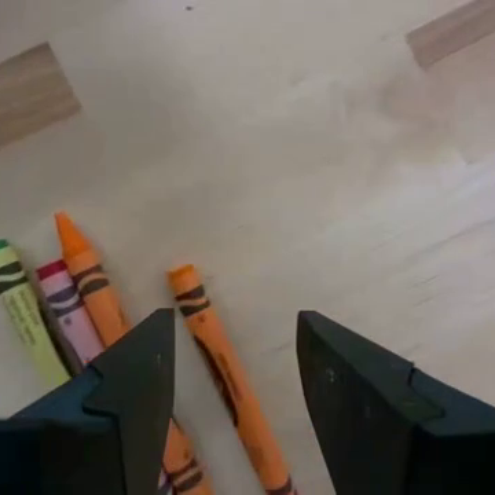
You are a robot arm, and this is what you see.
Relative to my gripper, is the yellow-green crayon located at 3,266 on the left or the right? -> left
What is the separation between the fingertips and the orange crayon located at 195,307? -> 1.9 cm
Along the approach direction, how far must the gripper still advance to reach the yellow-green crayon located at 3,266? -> 1.5 cm
